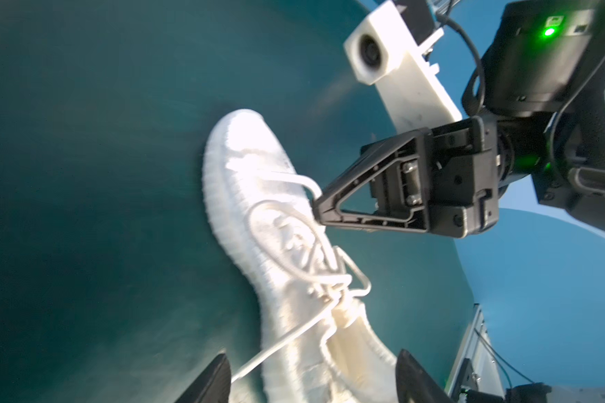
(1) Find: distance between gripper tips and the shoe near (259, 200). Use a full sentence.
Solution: The distance separating the shoe near (259, 200) from the fingertips is 0.11 meters.
